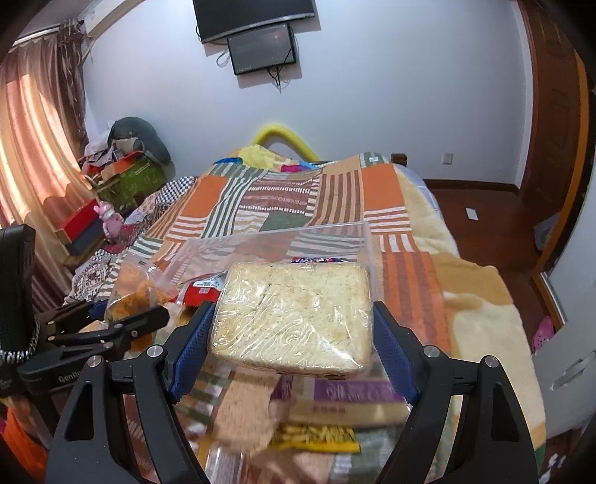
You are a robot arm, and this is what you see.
<question>Which is nearer to the camera, would you say: the point at (174, 208) or the point at (225, 288)? Reply in plain English.</question>
<answer>That's the point at (225, 288).</answer>
<question>Depth to the point at (316, 85), please. Reply in plain English.</question>
<answer>It's roughly 1181 mm from the lens.</answer>
<question>What depth does the camera see the point at (114, 332) at? Reply in plain English.</question>
<answer>The depth is 109 mm.</answer>
<question>Work out how far the point at (313, 299) is from the camera's viewpoint. Reply in plain English.</question>
<answer>It's about 103 mm away.</answer>
